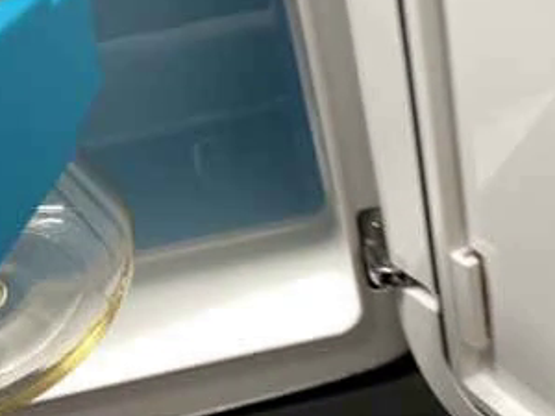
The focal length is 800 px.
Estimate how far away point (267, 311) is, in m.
0.320
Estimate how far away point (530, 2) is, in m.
0.178
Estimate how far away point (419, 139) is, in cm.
23.4
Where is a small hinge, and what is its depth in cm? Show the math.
Pixel: (383, 274)
Opposite edges: (359, 217), (396, 287)
Size in the image = √((396 - 359)² + (287 - 217)²) = 79 px
True size ≈ 2.7 cm
Distance from the camera = focal length · true size / size in the image = 800 · 2.7 / 79 = 27.3 cm
